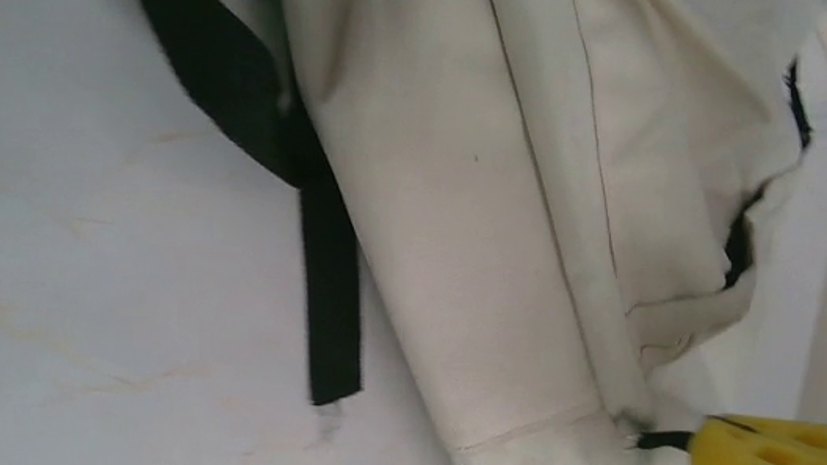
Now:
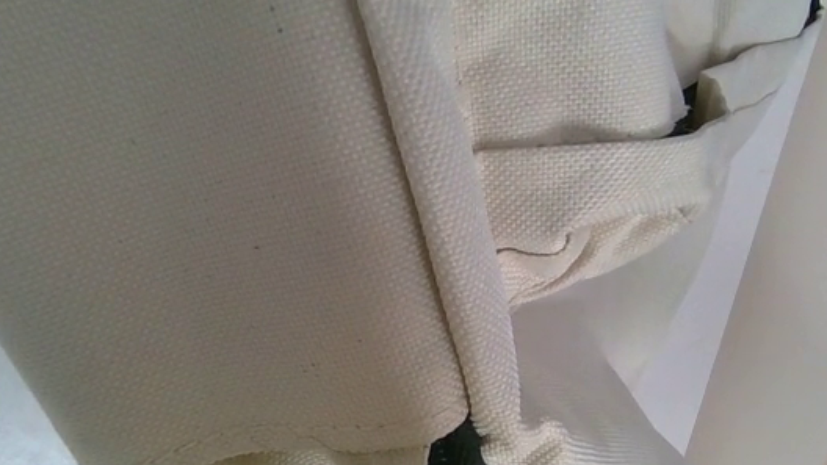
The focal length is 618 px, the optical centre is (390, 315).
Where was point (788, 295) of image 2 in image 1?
out of view
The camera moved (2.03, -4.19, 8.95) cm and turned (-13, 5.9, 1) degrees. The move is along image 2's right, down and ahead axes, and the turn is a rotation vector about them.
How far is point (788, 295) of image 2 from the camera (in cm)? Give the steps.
In image 1: out of view, so can't triangulate
Depth ≈ 63.9 cm
